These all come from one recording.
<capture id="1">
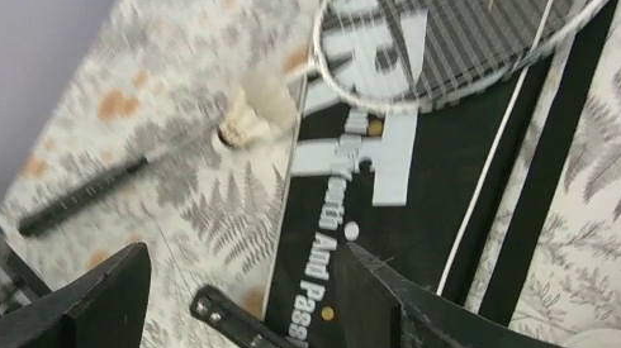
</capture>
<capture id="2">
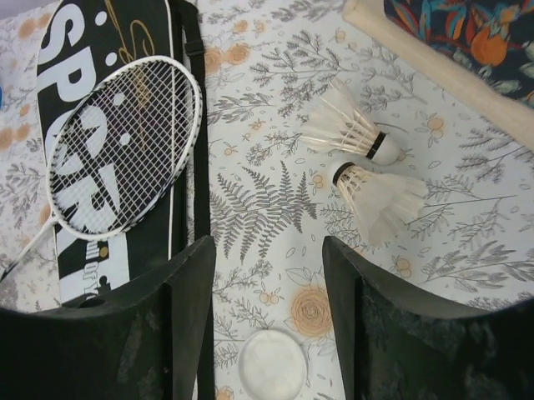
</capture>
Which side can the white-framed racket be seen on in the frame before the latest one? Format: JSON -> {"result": "right"}
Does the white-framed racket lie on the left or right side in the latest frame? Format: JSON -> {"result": "left"}
